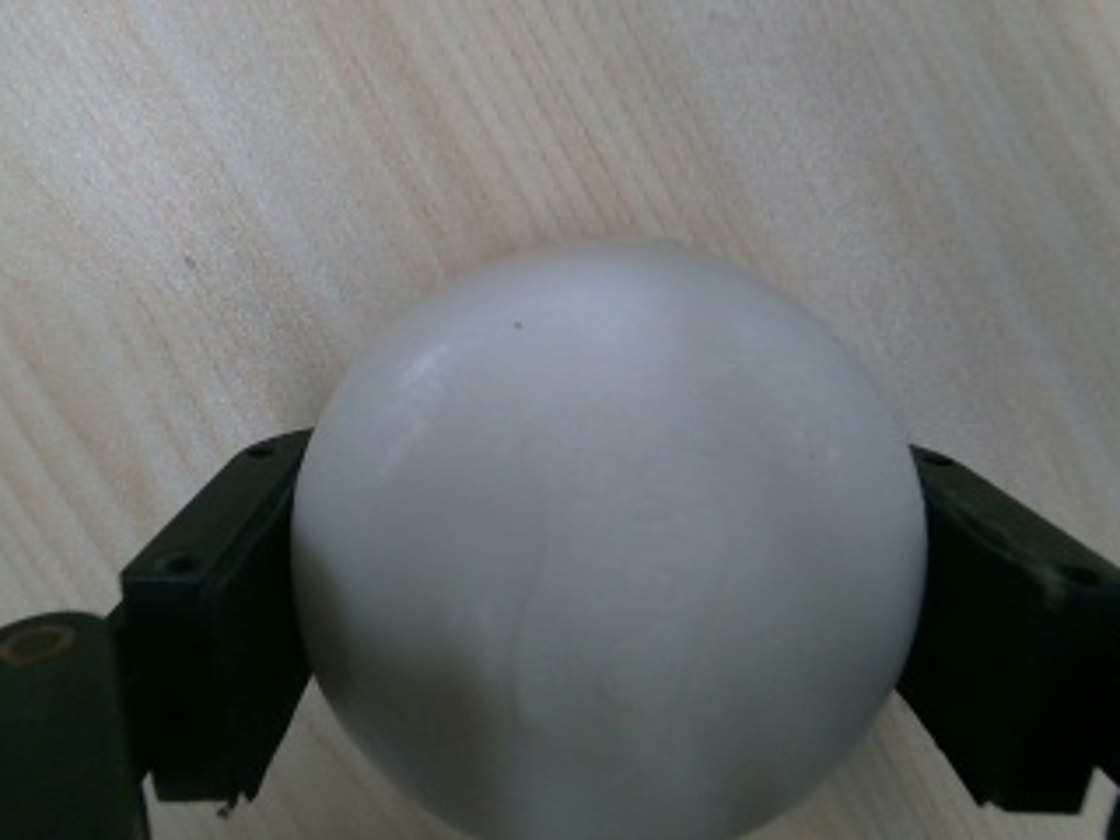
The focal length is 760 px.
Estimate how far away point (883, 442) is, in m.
0.071
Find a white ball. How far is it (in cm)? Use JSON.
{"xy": [610, 505], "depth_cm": 6.5}
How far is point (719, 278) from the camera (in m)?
0.071
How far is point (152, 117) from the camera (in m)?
0.099
